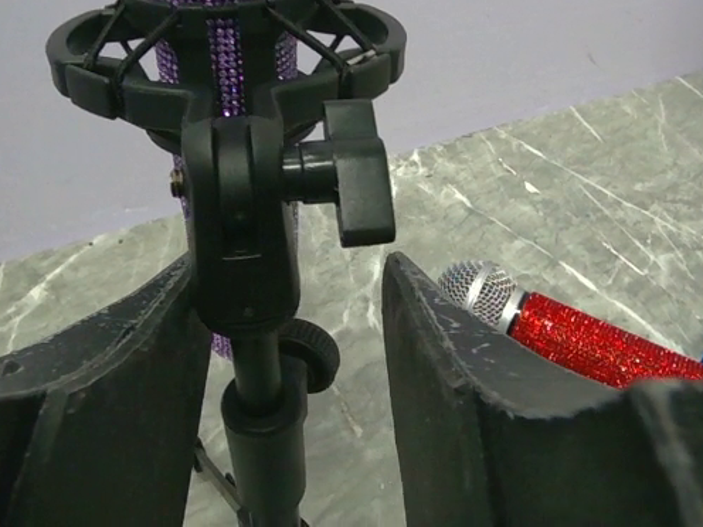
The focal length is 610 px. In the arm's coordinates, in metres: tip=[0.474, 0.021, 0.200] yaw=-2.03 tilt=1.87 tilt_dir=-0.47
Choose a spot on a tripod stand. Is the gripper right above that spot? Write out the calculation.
Tripod stand: pixel (254, 169)
Where the gripper would land: (300, 262)
Gap right in the picture ≈ -0.003 m
Gap up in the picture ≈ -0.028 m (measured in the arm's xy plane; from this camera angle, the point appears above the landing spot)
Picture right, in the arm's axes = (cos(yaw), sin(yaw)) = (cos(-2.03), sin(-2.03)) = (-0.443, -0.896)
Picture up, in the arm's axes = (-sin(yaw), cos(yaw)) = (0.896, -0.443)
Move = gap right · picture right + gap up · picture up = -0.003 · (-0.443, -0.896) + (-0.028) · (0.896, -0.443) = (-0.024, 0.015) m
Goal = tip + move = (0.474, 0.021) + (-0.024, 0.015) = (0.450, 0.036) m
Length of the move = √((-0.024)² + 0.015²) = 0.028 m
Lined up (within 0.02 m)? 0.028 ≥ 0.02, so no
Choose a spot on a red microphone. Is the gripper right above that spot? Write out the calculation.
Red microphone: pixel (588, 346)
Where the gripper would land: (300, 262)
Gap right in the picture ≈ 0.133 m
Gap up in the picture ≈ 0.099 m (measured in the arm's xy plane; from this camera angle, the point appears below the landing spot)
Picture right, in the arm's axes = (cos(yaw), sin(yaw)) = (cos(-2.03), sin(-2.03)) = (-0.443, -0.896)
Picture up, in the arm's axes = (-sin(yaw), cos(yaw)) = (0.896, -0.443)
Move = gap right · picture right + gap up · picture up = 0.133 · (-0.443, -0.896) + 0.099 · (0.896, -0.443) = (0.030, -0.163) m
Goal = tip + move = (0.474, 0.021) + (0.030, -0.163) = (0.504, -0.142) m
Length of the move = √(0.030² + (-0.163)²) = 0.166 m
Lined up (within 0.02 m)? 0.166 ≥ 0.02, so no
